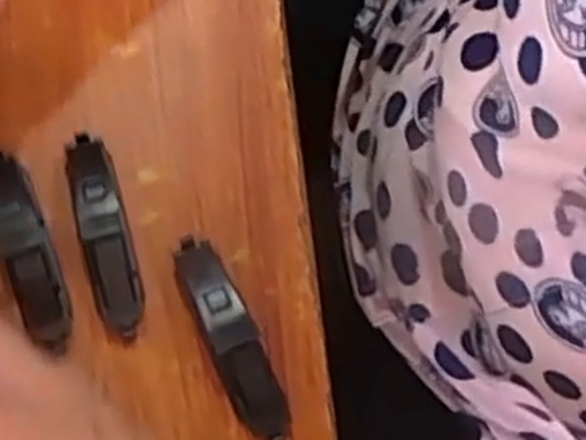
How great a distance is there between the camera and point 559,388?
1.151 ft

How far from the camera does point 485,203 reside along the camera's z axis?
34.0 centimetres

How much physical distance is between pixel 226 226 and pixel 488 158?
0.341 ft

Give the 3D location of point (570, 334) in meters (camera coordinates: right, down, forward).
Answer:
(0.095, 0.039, 0.329)

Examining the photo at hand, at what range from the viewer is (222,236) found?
36.0 cm

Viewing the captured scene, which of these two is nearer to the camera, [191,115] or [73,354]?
[73,354]

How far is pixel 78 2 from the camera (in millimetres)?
372

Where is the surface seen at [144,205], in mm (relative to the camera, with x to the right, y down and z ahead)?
(-60, -6, 357)

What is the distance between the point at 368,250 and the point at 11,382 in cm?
20.6

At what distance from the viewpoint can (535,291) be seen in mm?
328

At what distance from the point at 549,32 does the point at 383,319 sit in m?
0.20

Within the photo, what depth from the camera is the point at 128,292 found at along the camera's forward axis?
0.34 m

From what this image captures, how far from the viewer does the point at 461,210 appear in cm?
35.4

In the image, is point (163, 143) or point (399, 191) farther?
point (399, 191)

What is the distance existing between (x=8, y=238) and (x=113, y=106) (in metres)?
0.07

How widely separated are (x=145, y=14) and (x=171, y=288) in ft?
0.39

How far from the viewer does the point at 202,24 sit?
1.245ft

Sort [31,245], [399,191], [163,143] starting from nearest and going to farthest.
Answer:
[31,245] < [163,143] < [399,191]

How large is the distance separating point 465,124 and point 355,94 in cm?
16.5

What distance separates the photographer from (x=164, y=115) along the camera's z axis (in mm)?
370

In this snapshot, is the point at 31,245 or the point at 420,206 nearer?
the point at 31,245

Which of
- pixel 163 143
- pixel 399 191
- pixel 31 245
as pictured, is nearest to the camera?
pixel 31 245

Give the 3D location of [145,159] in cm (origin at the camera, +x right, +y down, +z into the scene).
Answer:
(-6.1, -2.5, 36.4)
